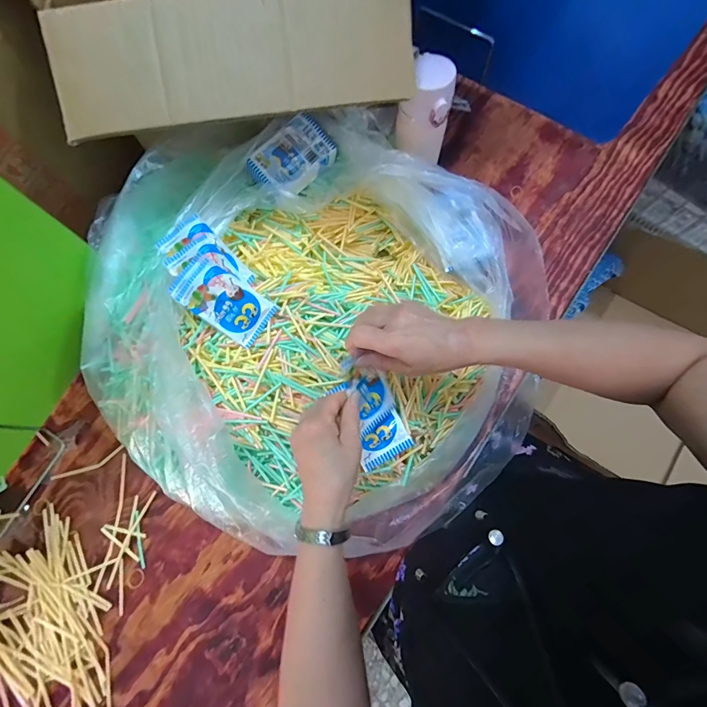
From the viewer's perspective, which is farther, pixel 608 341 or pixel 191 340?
pixel 191 340

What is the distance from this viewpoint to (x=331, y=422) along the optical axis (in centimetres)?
35.5

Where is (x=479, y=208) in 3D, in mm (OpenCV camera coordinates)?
(166, -190, 477)

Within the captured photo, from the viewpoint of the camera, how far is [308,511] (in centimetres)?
33.8

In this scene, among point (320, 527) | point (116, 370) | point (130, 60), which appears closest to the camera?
point (320, 527)

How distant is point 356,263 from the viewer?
1.747 feet

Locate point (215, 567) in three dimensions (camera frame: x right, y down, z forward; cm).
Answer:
(-18.0, 27.9, 47.4)

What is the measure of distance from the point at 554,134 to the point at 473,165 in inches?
5.94

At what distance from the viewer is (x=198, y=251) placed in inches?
17.35

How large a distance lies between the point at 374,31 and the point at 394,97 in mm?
67

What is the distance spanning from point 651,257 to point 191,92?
0.91 meters

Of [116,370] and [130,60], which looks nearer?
[130,60]

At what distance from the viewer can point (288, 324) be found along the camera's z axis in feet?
1.55

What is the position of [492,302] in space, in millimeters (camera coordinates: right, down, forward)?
(185, -68, 484)

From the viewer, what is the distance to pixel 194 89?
0.38 meters

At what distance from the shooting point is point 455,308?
20.01 inches

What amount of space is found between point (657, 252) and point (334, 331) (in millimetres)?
755

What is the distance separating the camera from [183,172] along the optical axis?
1.676 ft

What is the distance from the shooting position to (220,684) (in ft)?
1.46

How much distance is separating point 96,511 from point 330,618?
373 millimetres

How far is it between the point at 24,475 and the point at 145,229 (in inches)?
14.80

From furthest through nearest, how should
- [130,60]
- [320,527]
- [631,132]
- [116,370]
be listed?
1. [631,132]
2. [116,370]
3. [130,60]
4. [320,527]

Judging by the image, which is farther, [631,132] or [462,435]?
[631,132]
